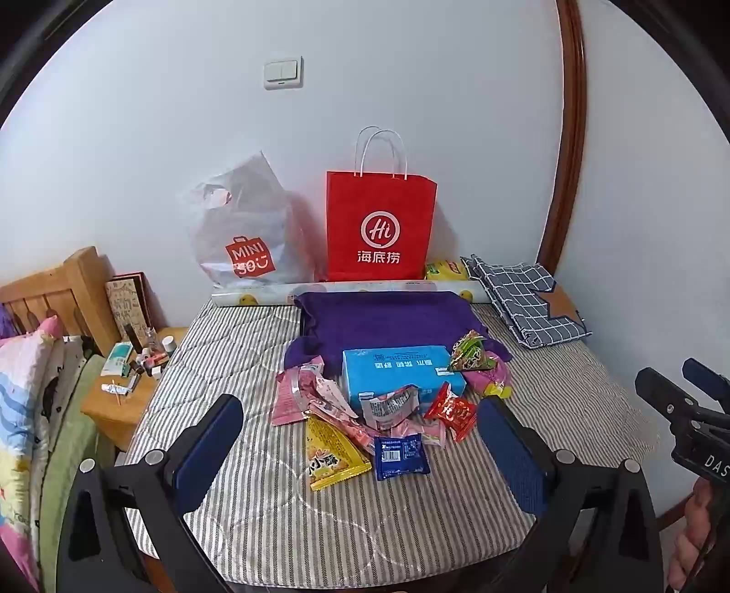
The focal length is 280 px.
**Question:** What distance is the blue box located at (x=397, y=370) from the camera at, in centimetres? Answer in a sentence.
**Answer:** Measured from the camera, the blue box located at (x=397, y=370) is 35.3 cm away.

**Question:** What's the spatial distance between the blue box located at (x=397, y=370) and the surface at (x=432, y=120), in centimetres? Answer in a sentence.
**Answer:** The vector from the blue box located at (x=397, y=370) to the surface at (x=432, y=120) has a length of 57.9 cm.

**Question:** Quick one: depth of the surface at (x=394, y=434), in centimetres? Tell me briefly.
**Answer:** The surface at (x=394, y=434) is at a depth of 31.3 cm.

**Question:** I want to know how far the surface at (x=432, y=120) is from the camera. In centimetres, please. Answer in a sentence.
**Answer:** In camera coordinates, the surface at (x=432, y=120) has a depth of 53.1 cm.

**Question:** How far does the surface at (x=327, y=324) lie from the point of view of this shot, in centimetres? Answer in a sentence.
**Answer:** Looking through the camera, the surface at (x=327, y=324) is about 53.1 cm away.

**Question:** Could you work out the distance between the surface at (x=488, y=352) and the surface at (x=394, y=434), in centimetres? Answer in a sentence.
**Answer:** Taking depth into account, the surface at (x=488, y=352) and the surface at (x=394, y=434) are 19.7 cm apart.

